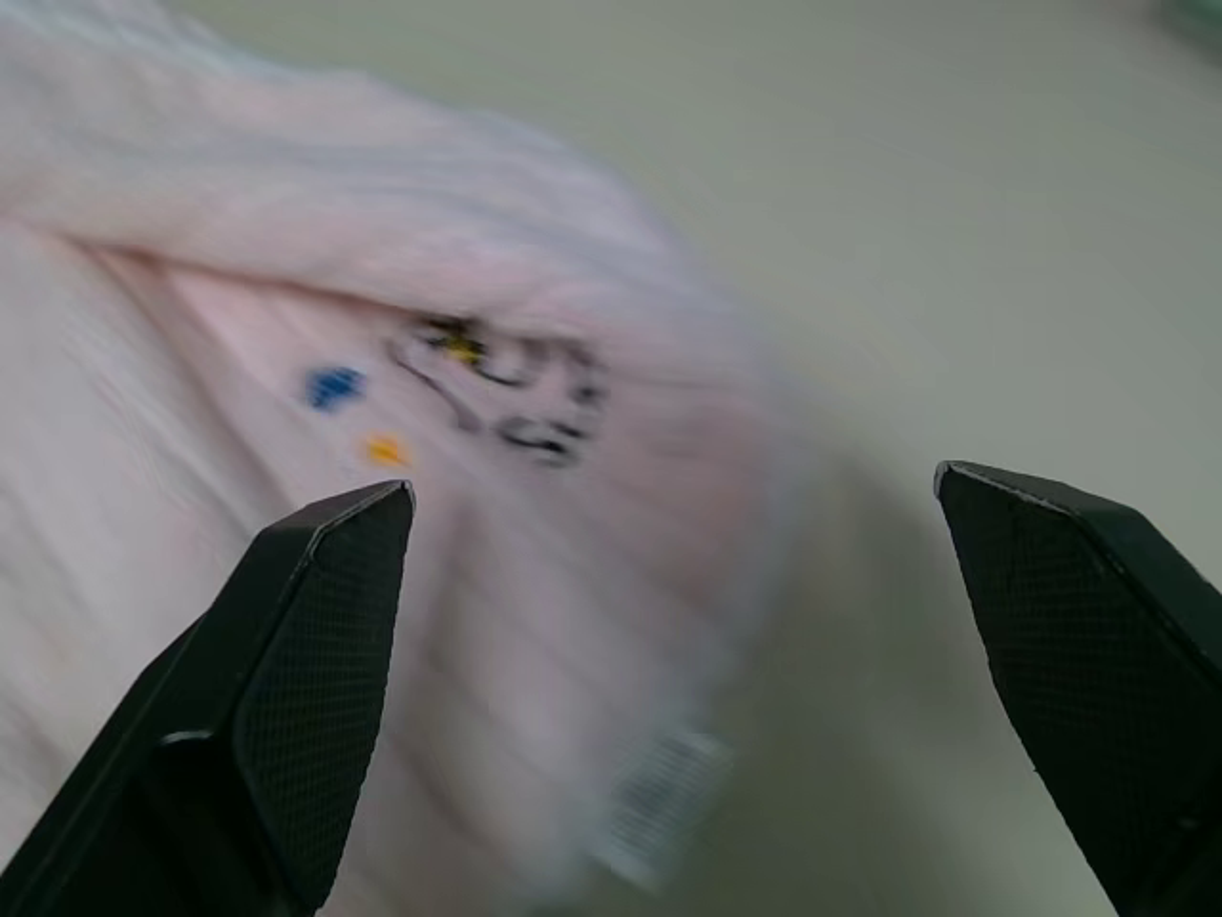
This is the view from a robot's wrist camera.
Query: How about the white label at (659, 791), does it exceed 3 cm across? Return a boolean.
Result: false
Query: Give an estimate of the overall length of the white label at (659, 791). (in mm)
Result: 22 mm
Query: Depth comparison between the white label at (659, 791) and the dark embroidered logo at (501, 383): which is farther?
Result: the dark embroidered logo
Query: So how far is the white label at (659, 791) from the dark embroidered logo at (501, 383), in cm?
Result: 7.9 cm
